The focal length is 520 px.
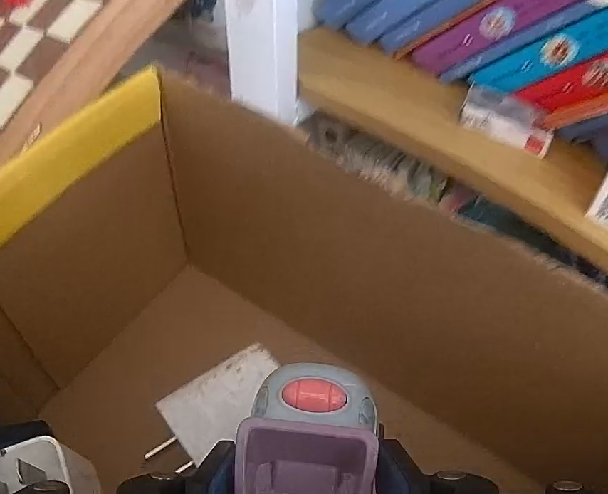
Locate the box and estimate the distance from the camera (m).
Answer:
(394, 279), 0.181 m

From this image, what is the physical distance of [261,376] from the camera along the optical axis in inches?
8.12

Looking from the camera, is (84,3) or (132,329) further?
(84,3)

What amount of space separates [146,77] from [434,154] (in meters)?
0.168

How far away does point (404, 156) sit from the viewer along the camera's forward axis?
35.7 centimetres

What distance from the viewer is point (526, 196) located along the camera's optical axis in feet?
0.876

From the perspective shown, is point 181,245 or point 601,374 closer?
point 601,374

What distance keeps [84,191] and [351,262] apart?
0.103 m

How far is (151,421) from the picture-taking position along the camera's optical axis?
0.223m

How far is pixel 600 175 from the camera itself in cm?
27.8

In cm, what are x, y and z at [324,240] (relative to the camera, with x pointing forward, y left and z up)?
(19.3, -0.7, 0.2)

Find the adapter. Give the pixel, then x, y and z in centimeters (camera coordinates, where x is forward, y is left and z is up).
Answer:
(34,468), at (11.9, 7.2, -5.6)

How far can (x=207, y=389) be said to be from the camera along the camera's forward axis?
20.2cm

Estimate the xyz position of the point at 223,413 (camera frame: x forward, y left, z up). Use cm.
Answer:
(19.5, 3.1, -6.4)

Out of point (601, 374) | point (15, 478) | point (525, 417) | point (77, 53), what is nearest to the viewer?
point (15, 478)

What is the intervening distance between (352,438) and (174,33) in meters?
0.405

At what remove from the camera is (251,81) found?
326 millimetres

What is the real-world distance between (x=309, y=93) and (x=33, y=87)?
6.63 inches

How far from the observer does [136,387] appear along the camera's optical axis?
23.3 centimetres
